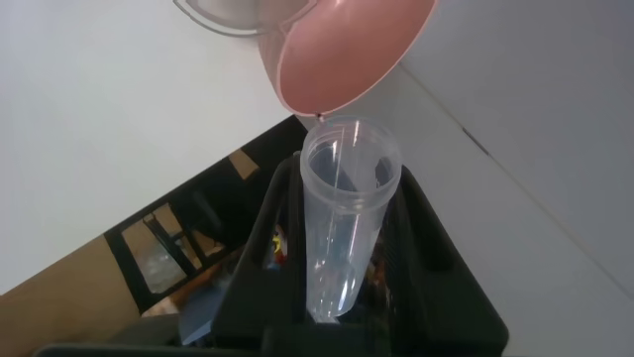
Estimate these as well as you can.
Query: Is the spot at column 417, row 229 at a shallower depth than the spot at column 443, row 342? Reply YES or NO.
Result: NO
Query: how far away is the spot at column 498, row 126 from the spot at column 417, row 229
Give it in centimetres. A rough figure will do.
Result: 33 cm
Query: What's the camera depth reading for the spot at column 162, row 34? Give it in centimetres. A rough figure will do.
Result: 22 cm
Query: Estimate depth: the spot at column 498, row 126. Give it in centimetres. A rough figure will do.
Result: 36 cm
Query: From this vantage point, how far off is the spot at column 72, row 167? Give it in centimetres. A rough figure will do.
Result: 26 cm
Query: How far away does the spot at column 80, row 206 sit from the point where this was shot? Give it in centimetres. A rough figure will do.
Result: 31 cm
